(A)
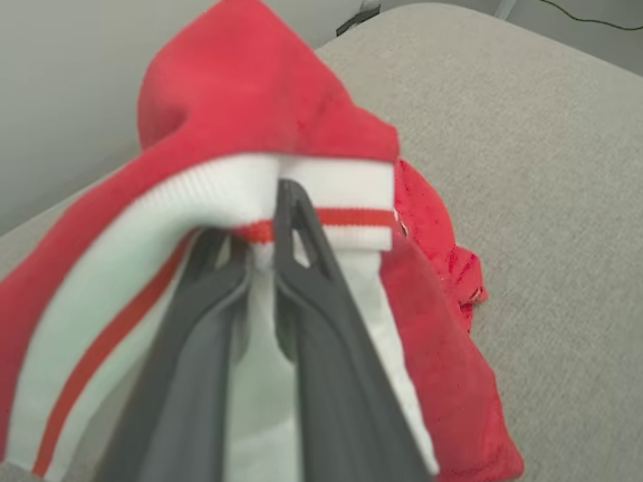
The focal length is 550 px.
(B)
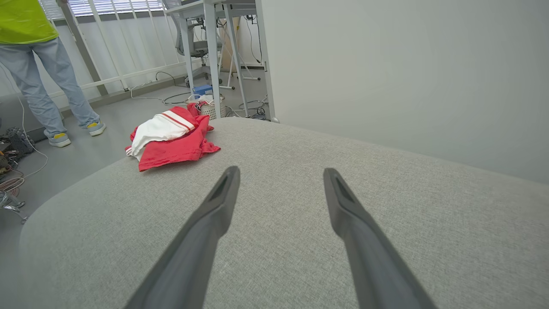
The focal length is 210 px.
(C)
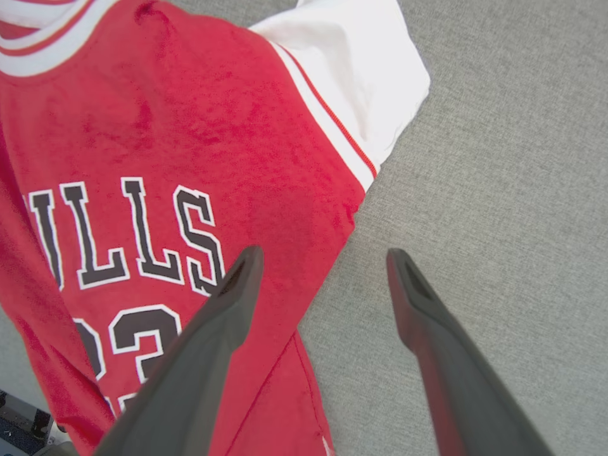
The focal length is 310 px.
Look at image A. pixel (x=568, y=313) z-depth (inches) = 14.2
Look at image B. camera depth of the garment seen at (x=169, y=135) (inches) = 15.0
